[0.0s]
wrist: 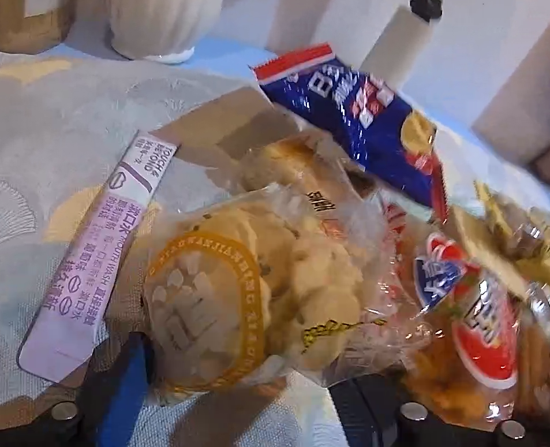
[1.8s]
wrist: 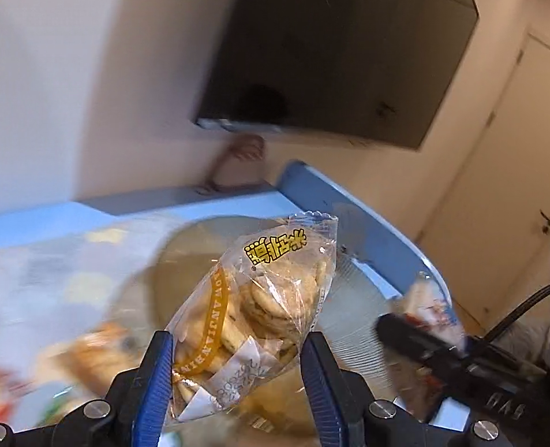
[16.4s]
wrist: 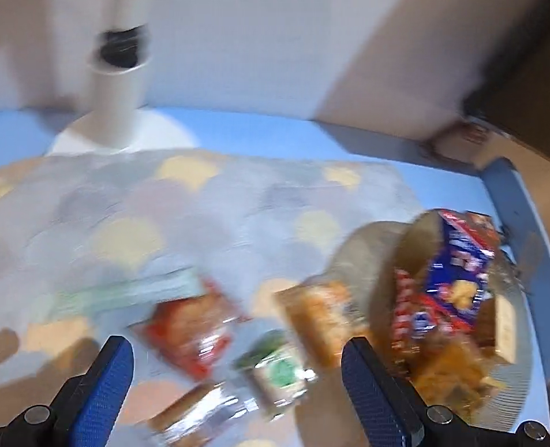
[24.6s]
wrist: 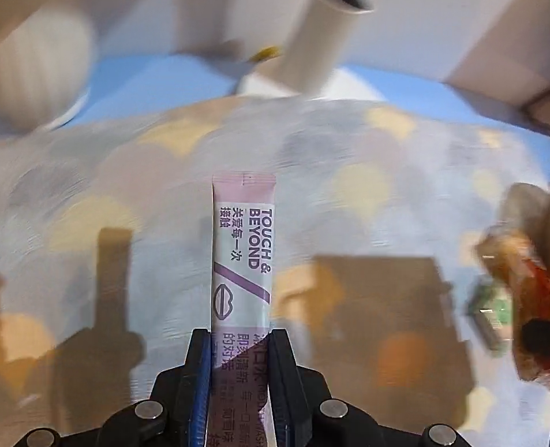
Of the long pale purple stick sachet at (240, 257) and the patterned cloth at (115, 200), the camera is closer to the long pale purple stick sachet.
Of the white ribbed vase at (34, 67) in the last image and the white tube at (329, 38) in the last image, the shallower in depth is the white ribbed vase.
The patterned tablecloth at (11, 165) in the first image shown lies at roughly 14.3 cm from the camera.
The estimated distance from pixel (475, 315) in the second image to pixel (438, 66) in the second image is 175.2 cm.
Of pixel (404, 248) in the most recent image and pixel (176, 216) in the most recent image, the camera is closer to pixel (176, 216) in the most recent image.
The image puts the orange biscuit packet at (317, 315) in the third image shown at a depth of 29.6 cm.
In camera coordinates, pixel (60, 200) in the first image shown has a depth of 14.4 cm.
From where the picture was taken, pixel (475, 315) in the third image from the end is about 197.8 cm away.
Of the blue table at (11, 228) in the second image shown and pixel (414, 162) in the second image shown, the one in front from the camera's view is the blue table at (11, 228) in the second image shown.
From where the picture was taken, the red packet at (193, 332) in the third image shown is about 25.3 cm away.
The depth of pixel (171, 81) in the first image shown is 22.3 cm.
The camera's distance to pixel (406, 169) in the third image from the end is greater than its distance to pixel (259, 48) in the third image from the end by 92.8 cm.
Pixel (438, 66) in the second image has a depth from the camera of 80.4 cm.
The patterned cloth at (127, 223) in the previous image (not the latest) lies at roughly 27.9 cm from the camera.
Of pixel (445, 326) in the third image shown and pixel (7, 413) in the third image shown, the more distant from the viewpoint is pixel (445, 326) in the third image shown.
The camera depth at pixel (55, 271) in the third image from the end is 30.9 cm.
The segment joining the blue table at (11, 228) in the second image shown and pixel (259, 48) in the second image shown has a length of 36.9 cm.
